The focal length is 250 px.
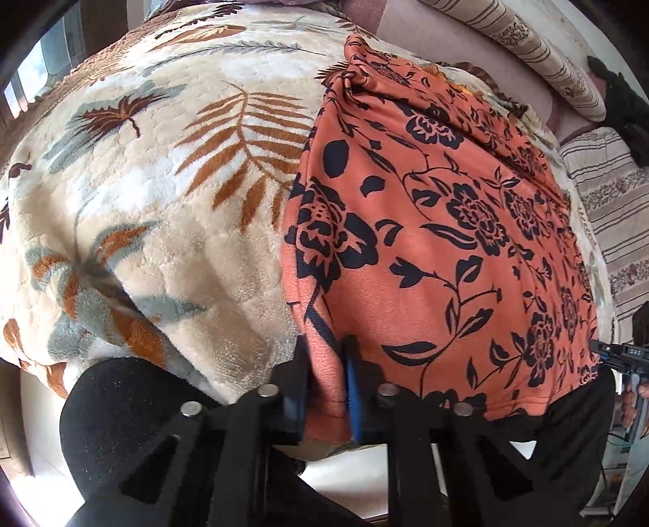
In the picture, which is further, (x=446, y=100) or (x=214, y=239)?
(x=446, y=100)

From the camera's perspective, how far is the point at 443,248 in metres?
0.15

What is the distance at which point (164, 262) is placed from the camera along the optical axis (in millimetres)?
101

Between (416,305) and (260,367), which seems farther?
(416,305)

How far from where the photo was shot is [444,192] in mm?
172

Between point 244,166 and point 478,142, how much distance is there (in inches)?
11.54

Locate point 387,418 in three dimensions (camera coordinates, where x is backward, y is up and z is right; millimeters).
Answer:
(-66, -43, 19)

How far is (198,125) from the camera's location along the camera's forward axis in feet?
0.45

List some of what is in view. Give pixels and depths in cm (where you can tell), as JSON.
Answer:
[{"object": "orange garment", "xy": [438, 243], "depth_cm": 14.9}, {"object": "striped pillows", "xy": [527, 45]}, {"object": "leaf-patterned blanket", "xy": [162, 203], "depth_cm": 11.1}]

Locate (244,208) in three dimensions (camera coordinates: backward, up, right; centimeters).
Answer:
(-12.2, 3.6, -4.1)

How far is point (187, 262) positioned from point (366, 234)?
0.313ft

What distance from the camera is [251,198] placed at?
12.5 centimetres

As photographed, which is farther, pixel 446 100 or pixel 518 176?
pixel 446 100

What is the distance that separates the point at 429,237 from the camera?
149mm

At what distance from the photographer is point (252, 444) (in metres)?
0.05

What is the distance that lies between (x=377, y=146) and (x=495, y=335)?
0.535 ft

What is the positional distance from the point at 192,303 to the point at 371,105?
0.22 metres

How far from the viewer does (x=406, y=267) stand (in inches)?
5.39
